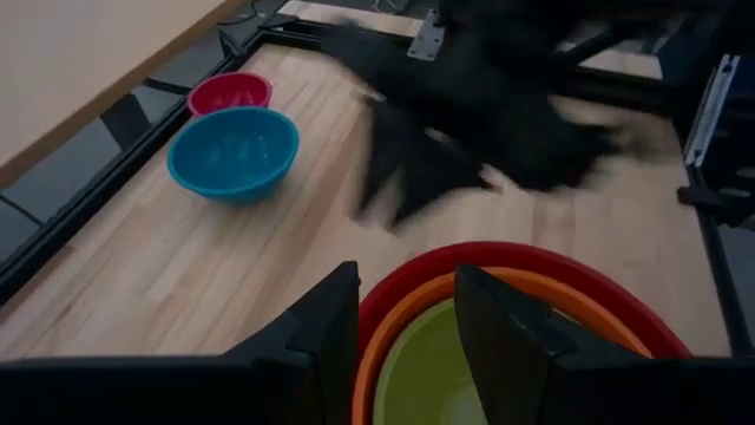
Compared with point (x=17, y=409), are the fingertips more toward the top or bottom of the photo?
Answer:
Top
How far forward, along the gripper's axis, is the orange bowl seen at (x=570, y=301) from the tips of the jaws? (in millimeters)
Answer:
158 mm
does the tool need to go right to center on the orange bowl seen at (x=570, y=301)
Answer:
Yep
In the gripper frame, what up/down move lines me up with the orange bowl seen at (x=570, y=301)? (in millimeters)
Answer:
Down by 107 mm
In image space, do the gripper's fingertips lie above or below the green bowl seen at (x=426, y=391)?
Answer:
Above
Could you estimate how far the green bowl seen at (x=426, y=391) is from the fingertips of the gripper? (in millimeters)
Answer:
210 mm
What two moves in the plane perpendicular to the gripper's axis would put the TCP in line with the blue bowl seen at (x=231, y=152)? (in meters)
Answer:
Left by 0.205 m; down by 0.036 m
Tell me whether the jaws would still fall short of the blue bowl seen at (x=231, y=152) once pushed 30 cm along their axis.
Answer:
Yep
